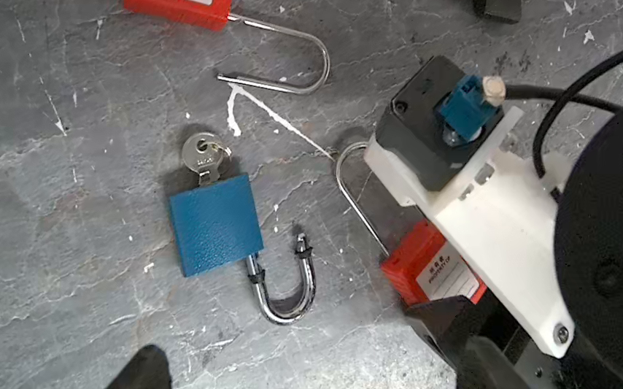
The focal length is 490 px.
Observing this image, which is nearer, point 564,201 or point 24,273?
point 564,201

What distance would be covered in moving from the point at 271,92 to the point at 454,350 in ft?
0.440

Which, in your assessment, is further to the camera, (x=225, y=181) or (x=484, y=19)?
(x=484, y=19)

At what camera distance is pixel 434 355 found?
285 mm

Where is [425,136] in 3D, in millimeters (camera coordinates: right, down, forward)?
(38, -19, 162)

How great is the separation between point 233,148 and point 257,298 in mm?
67

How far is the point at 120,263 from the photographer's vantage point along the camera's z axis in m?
0.222

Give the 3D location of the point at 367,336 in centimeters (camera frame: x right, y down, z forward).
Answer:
(2.9, 6.5, 26.9)

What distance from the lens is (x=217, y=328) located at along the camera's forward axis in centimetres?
24.0

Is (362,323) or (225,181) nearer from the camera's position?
(225,181)

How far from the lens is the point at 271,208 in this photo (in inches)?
9.70

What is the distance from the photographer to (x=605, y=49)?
0.334 m

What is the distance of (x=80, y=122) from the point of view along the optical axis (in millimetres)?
212

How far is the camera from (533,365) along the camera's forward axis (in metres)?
0.175

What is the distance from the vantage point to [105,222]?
0.219 m

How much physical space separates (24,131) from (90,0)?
0.197ft

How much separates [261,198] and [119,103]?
0.256ft

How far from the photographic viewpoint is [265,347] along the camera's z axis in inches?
9.80

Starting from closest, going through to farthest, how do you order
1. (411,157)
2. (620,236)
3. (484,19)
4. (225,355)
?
1. (620,236)
2. (411,157)
3. (225,355)
4. (484,19)

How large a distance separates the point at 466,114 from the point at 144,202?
14.5cm

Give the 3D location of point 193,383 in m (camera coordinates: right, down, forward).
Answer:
(-0.052, 0.076, 0.237)

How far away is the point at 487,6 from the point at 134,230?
0.226 m

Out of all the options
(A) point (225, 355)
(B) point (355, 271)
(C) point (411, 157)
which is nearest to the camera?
(C) point (411, 157)
